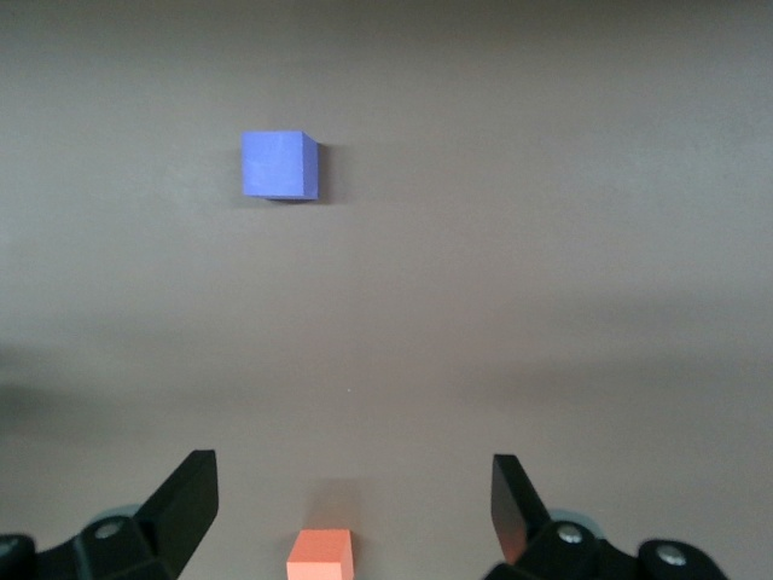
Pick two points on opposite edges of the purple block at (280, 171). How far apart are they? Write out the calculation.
Actual size ≈ 6.4 cm
Edges: (280, 131), (280, 199)
Size in pixels = 199 − 131 = 68 px
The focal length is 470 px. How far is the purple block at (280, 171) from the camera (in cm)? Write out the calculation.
Distance = focal length × actual size ÷ size in pixels = 470 × 6.4 ÷ 68 = 44.2 cm
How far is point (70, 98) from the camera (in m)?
0.513
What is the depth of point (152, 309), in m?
0.541
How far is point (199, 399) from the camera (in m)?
0.553
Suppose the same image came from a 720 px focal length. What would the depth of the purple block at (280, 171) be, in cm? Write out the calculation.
Distance = focal length × actual size ÷ size in pixels = 720 × 6.4 ÷ 68 = 67.8 cm
